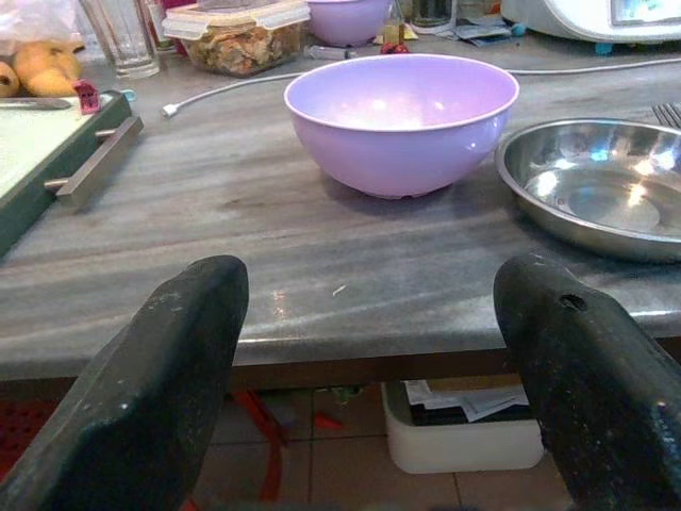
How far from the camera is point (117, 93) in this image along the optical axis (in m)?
0.437

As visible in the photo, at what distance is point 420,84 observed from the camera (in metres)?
0.318

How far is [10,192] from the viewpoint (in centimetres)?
27.8

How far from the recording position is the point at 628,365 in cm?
6.1

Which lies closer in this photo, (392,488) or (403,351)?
(403,351)

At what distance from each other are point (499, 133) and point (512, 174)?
3.1 centimetres

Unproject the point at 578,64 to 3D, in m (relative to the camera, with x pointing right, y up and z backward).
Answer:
(0.263, 0.216, -0.487)

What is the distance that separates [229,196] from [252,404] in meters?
0.546

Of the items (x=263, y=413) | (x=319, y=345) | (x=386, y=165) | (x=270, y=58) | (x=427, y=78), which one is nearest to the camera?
(x=319, y=345)

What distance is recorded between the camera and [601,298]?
0.242 feet

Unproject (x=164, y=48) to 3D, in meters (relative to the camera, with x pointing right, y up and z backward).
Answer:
(-0.269, 0.305, -0.633)

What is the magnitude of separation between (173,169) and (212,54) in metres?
0.253

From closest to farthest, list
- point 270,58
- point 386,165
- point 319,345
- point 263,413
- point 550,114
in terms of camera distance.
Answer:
point 319,345, point 386,165, point 550,114, point 270,58, point 263,413

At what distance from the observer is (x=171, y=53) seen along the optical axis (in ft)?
2.106

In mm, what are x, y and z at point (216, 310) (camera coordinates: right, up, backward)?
(-24, -11, -81)

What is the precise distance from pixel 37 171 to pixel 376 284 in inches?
10.06

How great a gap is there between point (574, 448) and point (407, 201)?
218 millimetres

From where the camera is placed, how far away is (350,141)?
22.5cm

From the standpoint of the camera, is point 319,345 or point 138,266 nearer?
point 319,345

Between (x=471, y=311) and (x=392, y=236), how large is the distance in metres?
0.069

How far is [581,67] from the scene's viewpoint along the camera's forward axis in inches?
18.88

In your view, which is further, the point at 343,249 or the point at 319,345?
the point at 343,249

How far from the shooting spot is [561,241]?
233mm
